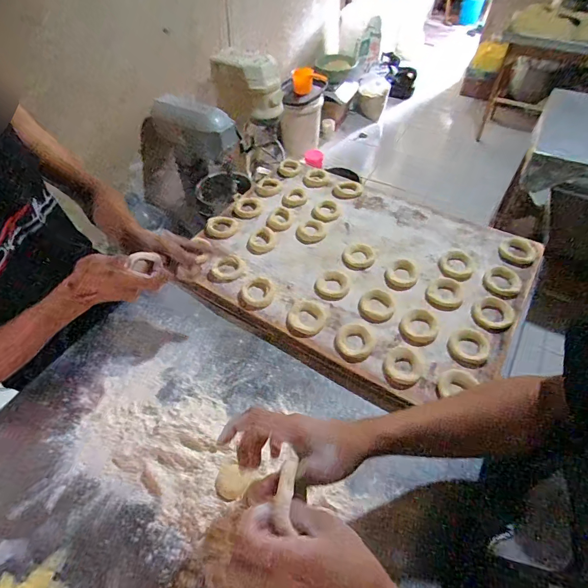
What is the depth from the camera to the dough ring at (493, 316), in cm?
59.8
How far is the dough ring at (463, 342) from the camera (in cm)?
56.5
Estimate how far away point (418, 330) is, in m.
0.58
